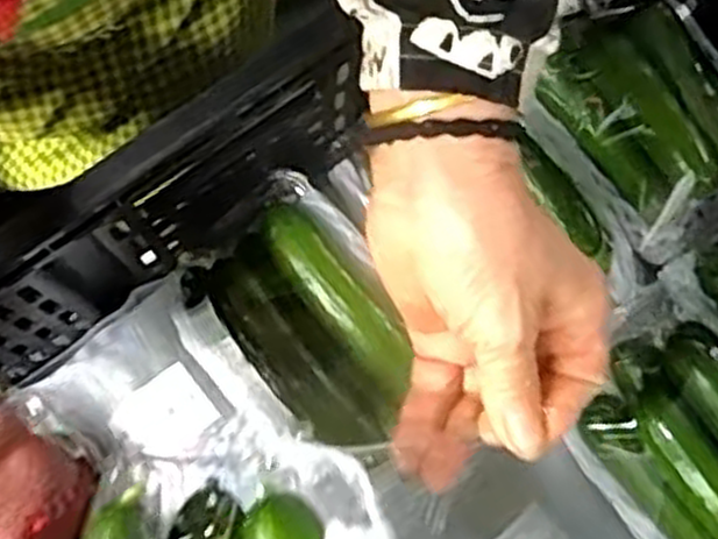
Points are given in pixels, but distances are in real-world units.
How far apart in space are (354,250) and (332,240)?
0.044ft

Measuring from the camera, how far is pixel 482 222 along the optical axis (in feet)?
1.05

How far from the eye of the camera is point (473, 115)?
12.68 inches

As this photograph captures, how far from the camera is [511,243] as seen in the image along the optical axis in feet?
1.06

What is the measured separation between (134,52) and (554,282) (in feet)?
1.02

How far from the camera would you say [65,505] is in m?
0.33

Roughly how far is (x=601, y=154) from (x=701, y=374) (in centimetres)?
14.3

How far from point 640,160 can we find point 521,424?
0.24 meters

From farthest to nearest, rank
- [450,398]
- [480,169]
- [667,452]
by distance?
[667,452]
[450,398]
[480,169]

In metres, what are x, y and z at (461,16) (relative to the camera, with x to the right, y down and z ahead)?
(0.036, -0.088, 0.314)

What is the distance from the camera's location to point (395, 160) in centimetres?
33.7

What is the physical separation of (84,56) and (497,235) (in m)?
0.31

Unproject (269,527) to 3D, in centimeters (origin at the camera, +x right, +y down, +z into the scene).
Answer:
(-2.9, 8.4, 30.8)

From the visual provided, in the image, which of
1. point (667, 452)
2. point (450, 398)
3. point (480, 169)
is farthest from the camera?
point (667, 452)

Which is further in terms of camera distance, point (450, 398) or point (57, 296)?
point (57, 296)

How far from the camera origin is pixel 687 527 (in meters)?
0.49

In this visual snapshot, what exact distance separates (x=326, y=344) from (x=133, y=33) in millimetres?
210

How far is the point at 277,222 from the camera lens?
0.49 m

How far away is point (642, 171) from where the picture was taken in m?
0.53

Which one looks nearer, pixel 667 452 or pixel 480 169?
pixel 480 169

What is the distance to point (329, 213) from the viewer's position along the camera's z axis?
0.51 meters

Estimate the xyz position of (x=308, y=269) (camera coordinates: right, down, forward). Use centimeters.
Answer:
(-2.6, -0.1, 48.6)

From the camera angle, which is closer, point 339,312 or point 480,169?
point 480,169
